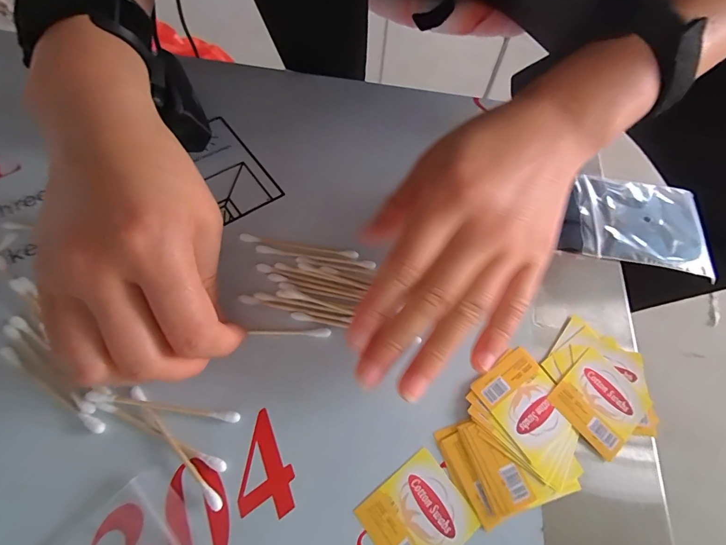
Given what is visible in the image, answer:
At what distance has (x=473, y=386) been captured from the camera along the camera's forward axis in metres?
0.20

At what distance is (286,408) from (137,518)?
75mm

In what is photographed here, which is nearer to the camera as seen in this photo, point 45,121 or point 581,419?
point 45,121

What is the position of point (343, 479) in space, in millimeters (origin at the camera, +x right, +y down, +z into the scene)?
(-9, 96, 176)

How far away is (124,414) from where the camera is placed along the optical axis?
0.587 ft

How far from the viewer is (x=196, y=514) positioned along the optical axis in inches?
6.53

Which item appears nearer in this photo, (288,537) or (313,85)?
(288,537)

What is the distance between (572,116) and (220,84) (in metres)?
0.23

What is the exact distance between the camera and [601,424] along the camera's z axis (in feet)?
0.63

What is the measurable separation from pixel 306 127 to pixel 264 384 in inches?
8.14

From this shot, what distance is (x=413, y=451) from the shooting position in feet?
0.60

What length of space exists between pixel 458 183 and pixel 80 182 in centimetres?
16.0

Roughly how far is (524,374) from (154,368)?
178 millimetres

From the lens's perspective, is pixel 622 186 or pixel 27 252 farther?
pixel 622 186

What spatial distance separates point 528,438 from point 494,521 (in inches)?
1.59

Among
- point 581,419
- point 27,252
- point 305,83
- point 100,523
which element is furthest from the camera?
point 305,83

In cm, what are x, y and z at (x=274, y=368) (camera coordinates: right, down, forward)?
(-4.6, 4.9, 19.5)

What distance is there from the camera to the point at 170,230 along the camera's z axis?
0.14 meters

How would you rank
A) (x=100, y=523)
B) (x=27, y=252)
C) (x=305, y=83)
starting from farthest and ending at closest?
(x=305, y=83) → (x=27, y=252) → (x=100, y=523)

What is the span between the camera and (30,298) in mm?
201

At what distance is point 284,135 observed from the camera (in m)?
0.29

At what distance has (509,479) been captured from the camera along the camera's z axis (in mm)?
177

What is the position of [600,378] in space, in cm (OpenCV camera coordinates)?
(12.8, 5.7, 20.2)
